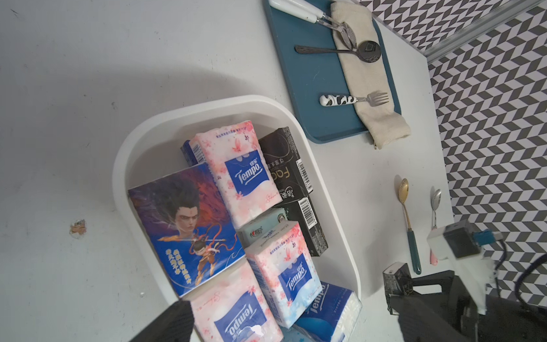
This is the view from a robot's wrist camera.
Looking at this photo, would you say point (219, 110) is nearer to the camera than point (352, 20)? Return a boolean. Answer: True
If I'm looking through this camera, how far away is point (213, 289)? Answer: 159 mm
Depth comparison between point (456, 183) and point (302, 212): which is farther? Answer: Point (456, 183)
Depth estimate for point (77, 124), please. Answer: 173 mm
